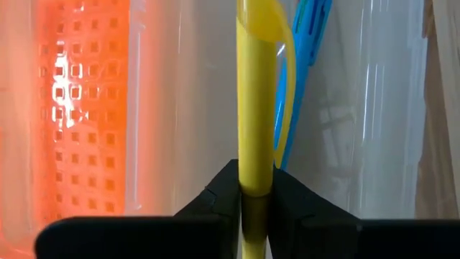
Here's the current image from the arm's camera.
(1) Would a camera move just long enough to touch the blue pen at 312,14 be too short to touch the yellow pen at 262,25?
a) yes
b) no
Solution: b)
(2) With one ping from a sonar on the camera, would it pick up the echo off the yellow pen at 262,25 after the one off the blue pen at 312,14?
a) yes
b) no
Solution: b)
